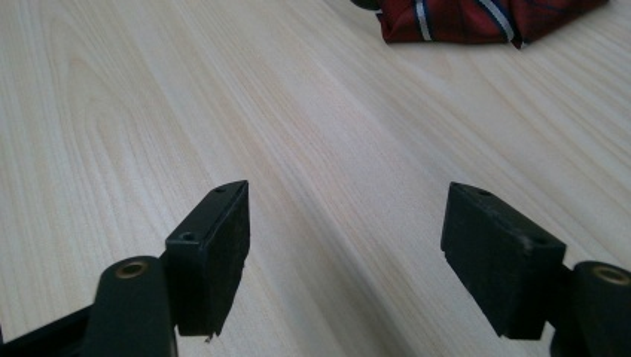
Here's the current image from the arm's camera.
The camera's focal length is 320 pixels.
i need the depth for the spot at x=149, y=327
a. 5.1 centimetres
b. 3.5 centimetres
a.
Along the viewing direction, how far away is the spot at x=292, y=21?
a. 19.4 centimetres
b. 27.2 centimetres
a.
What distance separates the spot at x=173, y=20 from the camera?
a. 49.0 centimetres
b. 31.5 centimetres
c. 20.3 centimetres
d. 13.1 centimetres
c.
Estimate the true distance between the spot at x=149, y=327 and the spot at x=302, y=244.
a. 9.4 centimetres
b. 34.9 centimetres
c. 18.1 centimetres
a.
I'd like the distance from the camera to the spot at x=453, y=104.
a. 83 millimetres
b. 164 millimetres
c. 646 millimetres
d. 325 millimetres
b.
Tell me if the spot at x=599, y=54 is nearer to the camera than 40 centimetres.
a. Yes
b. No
a.
